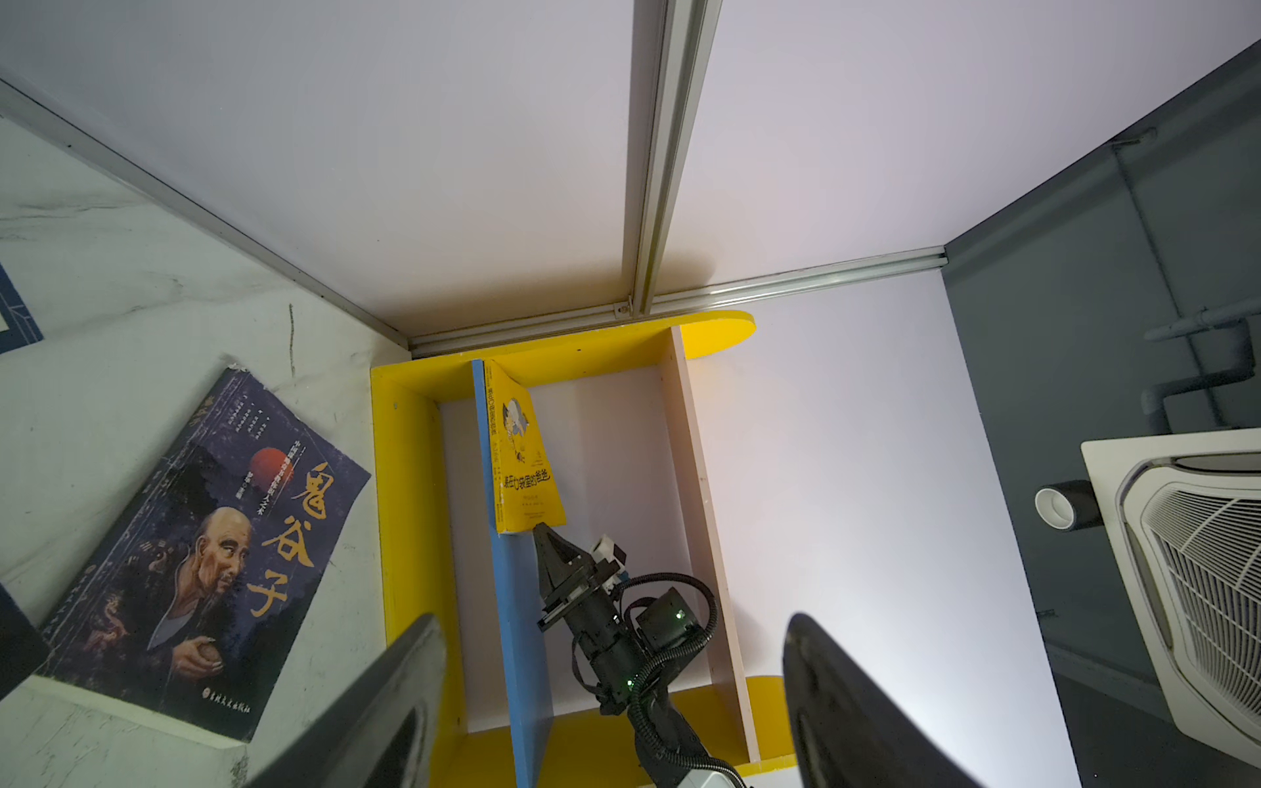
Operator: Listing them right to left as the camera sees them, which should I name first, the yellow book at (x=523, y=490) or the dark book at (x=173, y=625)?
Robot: the yellow book
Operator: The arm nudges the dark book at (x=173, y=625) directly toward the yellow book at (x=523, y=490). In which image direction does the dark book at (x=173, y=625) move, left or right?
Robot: right
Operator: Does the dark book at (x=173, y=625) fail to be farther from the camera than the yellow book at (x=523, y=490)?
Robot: yes
